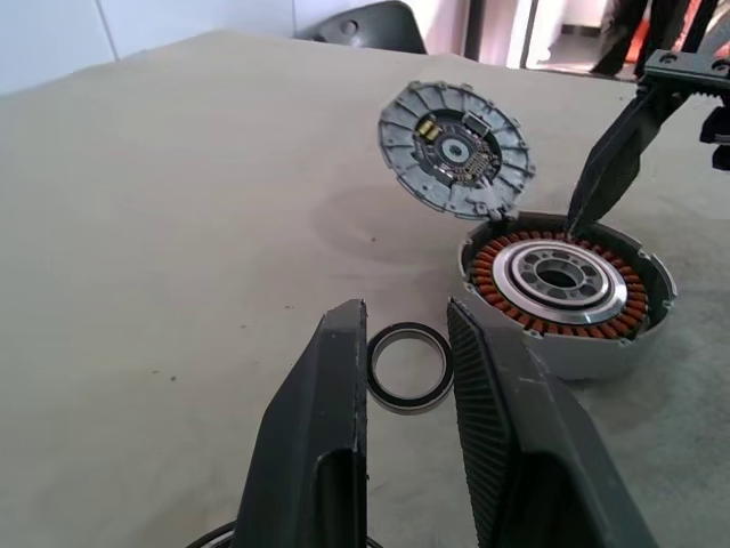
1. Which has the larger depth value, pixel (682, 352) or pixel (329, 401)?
Pixel (682, 352).
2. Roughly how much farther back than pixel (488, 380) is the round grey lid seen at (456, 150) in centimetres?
13.7 cm.
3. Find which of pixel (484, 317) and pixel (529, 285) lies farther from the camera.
Pixel (529, 285).
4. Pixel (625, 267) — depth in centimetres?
20.4 cm.
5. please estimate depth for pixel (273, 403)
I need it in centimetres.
6.9 cm.
